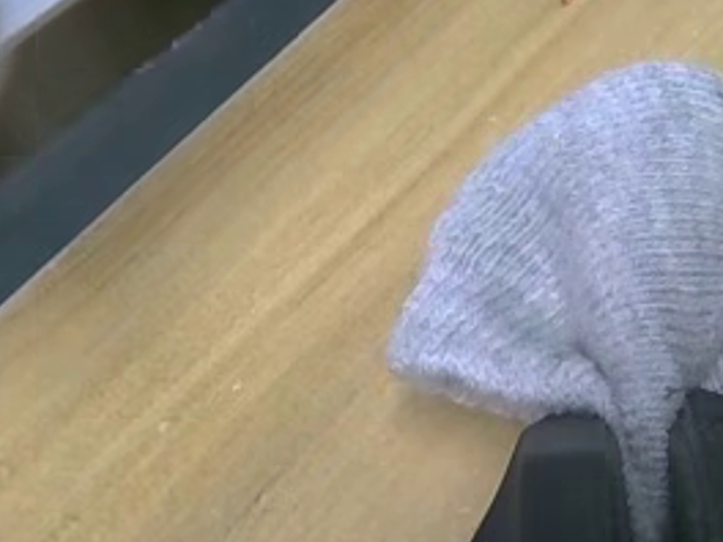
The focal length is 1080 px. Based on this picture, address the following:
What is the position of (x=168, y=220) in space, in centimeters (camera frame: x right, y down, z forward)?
(-2.5, -0.6, 15.2)

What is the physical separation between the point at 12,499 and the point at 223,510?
0.025m

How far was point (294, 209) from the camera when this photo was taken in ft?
0.488

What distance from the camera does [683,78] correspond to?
0.106 m

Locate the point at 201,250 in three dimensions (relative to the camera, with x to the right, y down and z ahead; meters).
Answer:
(-0.020, -0.002, 0.148)

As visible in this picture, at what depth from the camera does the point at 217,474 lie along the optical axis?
13.0 cm

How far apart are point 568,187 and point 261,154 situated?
6.1cm

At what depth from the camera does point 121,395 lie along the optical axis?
0.138 meters

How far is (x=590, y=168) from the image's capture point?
10.5 cm

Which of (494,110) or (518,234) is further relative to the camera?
(494,110)

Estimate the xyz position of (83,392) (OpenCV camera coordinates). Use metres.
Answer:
(-0.033, 0.015, 0.139)

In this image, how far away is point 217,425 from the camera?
5.24 inches

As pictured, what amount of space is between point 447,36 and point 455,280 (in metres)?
0.065

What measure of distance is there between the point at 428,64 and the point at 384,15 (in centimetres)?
1.3

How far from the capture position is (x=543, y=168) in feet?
0.354

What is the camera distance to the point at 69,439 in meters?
0.136

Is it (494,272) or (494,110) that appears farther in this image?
(494,110)

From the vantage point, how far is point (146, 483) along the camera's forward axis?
0.131 meters

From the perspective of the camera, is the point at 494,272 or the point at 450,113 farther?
the point at 450,113

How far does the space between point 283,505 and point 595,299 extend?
0.047m
